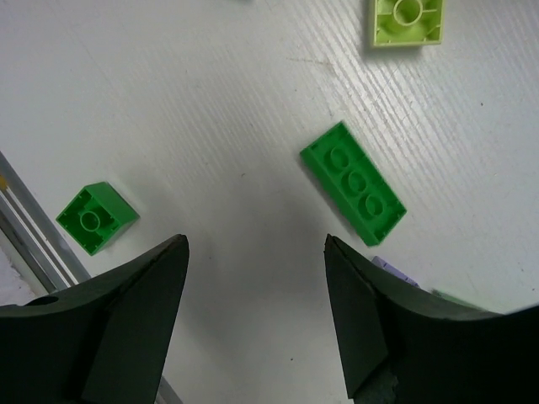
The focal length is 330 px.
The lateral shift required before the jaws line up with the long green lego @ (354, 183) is 0.053 m right.
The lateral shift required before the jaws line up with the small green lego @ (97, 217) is 0.098 m left.
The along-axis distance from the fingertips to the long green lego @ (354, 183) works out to 0.045 m.
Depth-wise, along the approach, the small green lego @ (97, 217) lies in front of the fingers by 0.037 m.
